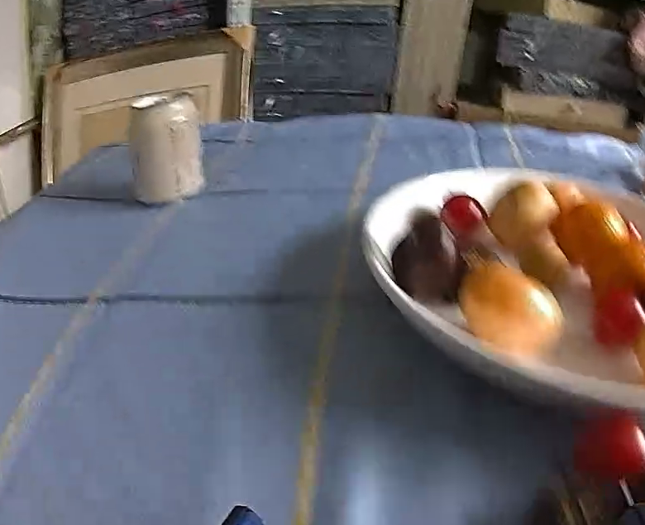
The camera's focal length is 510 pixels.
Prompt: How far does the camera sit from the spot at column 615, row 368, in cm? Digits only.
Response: 21.3

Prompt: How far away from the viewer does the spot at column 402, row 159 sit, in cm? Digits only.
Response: 50.8

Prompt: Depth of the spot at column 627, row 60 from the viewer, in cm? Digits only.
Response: 114.6

